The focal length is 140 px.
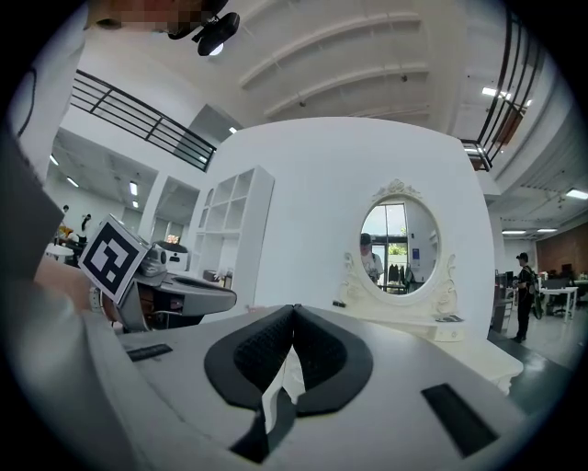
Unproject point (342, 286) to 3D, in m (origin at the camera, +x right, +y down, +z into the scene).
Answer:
(0.279, 0.302, 0.748)

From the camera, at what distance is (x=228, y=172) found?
2.060 meters

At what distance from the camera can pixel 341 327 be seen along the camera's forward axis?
7.5cm

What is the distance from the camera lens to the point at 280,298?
97.7 cm

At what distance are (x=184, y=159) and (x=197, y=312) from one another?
386.2 cm

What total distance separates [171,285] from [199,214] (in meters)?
2.720

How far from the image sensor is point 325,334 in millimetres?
72

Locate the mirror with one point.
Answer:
(397,244)

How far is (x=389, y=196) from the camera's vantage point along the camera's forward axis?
0.720m

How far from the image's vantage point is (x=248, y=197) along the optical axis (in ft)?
3.560

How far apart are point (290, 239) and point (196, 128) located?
5013 millimetres

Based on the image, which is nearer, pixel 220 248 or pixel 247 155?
pixel 220 248

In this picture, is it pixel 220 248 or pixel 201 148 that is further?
pixel 201 148

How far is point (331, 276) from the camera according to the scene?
0.825 meters

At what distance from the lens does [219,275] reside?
1.014m

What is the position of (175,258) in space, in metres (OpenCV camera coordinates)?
(-1.767, 0.368, 1.681)

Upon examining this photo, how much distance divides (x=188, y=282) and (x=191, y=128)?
5.349 meters
